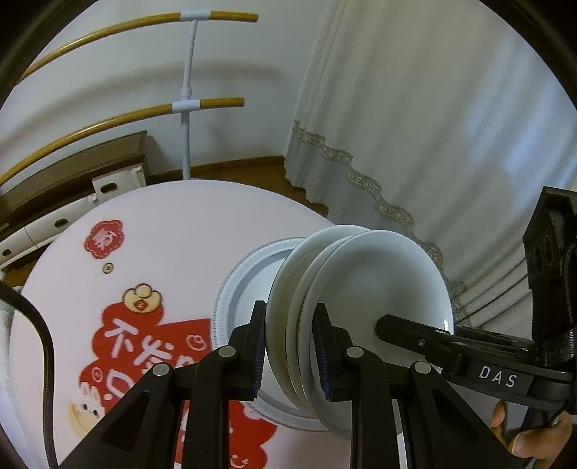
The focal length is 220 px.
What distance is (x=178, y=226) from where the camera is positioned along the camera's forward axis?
11.60 inches

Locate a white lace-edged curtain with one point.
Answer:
(415, 108)

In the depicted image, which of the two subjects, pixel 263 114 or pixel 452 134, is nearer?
pixel 452 134

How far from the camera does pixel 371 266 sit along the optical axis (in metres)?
0.135

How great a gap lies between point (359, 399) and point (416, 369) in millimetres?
26

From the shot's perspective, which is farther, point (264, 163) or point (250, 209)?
point (264, 163)

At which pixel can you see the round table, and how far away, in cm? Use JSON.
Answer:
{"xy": [173, 231], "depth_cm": 28.8}

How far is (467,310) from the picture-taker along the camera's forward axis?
0.698 m

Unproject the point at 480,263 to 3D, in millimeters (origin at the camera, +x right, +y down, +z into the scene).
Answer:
(673, 42, 577)

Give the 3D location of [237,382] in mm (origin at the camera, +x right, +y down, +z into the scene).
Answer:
(-18, 45, 67)

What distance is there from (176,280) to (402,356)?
0.815 ft

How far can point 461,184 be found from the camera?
0.576m

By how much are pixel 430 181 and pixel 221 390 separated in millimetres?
921

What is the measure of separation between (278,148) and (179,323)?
5.470 ft

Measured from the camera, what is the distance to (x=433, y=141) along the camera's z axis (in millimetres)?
638

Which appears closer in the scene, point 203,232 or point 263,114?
point 203,232

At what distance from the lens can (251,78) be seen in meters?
1.071

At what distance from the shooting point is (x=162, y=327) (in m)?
0.210

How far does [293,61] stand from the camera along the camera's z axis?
1.059 m
